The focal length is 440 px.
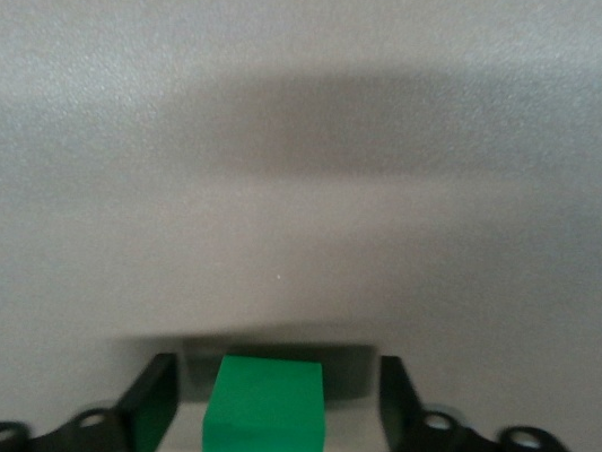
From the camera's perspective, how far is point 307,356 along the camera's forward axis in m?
0.145

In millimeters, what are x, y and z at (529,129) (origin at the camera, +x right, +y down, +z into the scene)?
(68, -29, 129)

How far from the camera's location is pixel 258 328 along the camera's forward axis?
142mm

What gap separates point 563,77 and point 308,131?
2.98 inches

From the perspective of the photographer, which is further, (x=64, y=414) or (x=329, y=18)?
(x=64, y=414)

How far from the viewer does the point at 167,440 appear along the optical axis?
0.497 ft

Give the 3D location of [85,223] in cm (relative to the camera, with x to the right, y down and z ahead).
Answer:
(-6.5, -0.1, 13.3)

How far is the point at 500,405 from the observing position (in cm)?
15.0

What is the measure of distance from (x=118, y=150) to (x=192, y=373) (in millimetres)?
75

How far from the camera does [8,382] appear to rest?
0.144 m

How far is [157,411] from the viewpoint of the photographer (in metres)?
0.137

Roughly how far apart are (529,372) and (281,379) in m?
0.084

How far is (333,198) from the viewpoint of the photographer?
0.132 metres

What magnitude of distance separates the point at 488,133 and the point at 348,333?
0.076 m

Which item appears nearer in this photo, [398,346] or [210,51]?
[210,51]

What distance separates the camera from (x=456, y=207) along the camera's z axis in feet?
0.439

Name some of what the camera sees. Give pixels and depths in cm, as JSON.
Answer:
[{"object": "green cube", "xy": [265, 424], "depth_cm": 12.3}]
